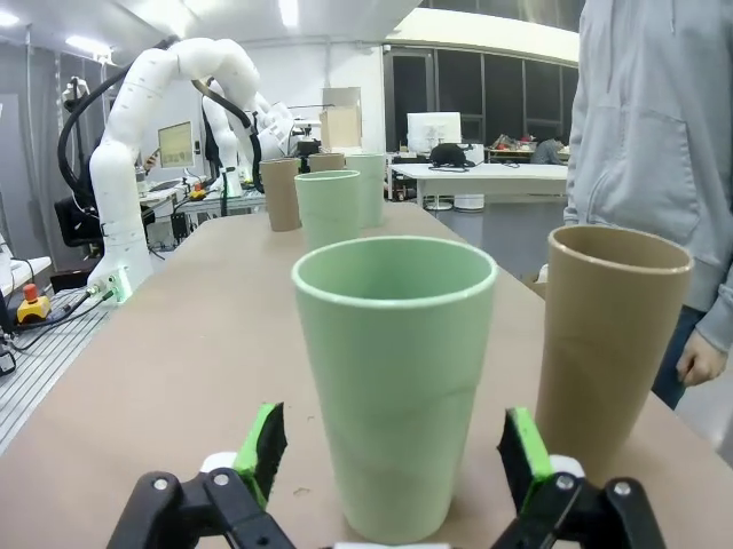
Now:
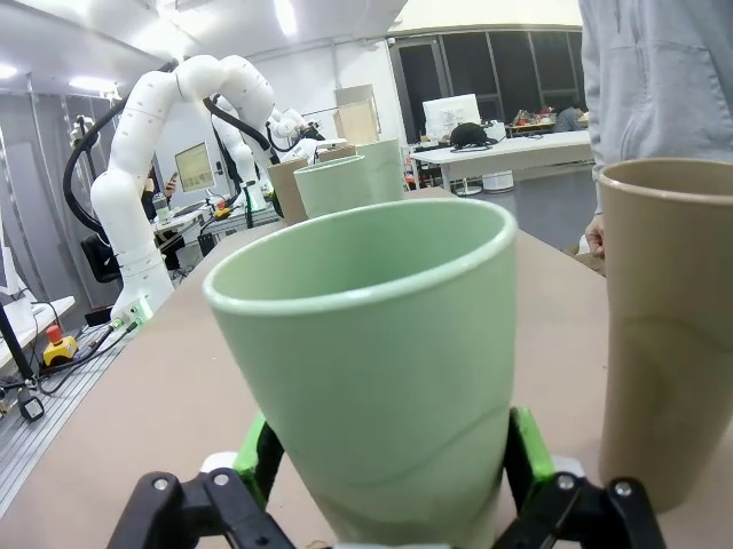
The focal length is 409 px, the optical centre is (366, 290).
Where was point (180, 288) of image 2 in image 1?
[165, 267]
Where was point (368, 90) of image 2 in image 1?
[355, 93]
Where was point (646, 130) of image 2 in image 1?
[616, 184]
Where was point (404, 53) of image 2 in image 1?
[397, 61]
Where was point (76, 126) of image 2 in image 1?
[69, 87]
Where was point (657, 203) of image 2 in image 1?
[593, 263]
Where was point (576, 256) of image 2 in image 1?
[533, 285]
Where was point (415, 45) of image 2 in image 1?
[409, 55]
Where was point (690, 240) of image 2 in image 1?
[611, 291]
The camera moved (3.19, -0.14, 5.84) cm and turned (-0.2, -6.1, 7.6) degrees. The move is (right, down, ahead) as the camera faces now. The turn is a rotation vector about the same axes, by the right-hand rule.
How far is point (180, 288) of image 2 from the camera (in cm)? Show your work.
In image 1: (165, 267)
Lens distortion: too large to triangulate
Depth ≈ 71.8 cm
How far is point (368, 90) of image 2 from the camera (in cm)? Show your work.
In image 1: (355, 93)
Lens distortion: too large to triangulate
Depth ≈ 537.0 cm
